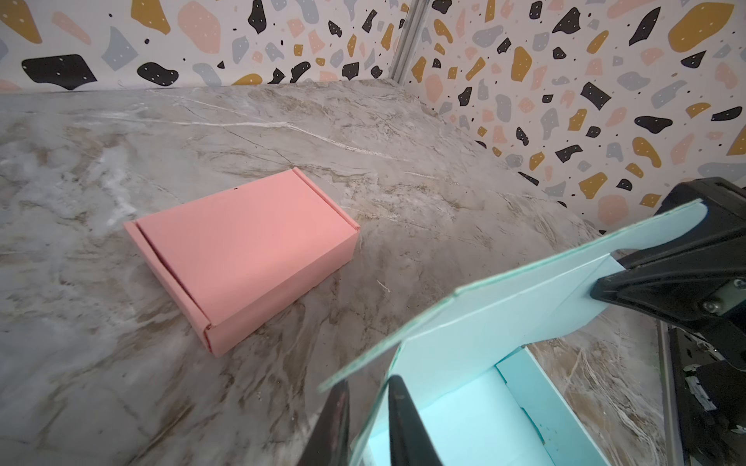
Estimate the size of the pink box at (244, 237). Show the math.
Real span ≈ 15.5 cm
Edges: (168, 292), (317, 187)
Apparent span = √((317 - 168)² + (292 - 187)²) = 182 px
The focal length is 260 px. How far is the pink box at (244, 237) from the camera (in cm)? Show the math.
Distance from the camera = focal length · real span / apparent span = 260 · 15.5 / 182 = 22.1 cm
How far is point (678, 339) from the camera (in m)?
0.38
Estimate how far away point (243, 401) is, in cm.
18.1
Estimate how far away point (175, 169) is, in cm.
28.3
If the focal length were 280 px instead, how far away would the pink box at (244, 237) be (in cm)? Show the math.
Distance from the camera = focal length · real span / apparent span = 280 · 15.5 / 182 = 23.8 cm
